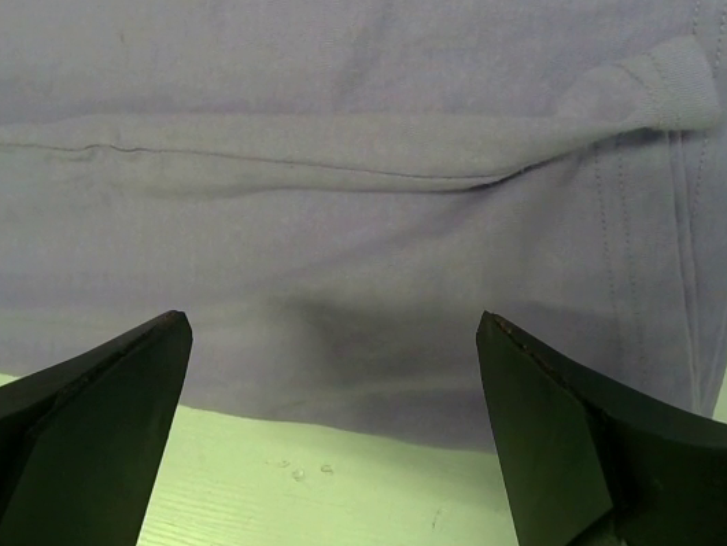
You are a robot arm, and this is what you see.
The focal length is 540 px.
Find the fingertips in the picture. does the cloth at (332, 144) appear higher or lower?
higher
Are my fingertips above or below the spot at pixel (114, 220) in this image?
below
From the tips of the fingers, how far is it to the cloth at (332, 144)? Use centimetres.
7.3 centimeters
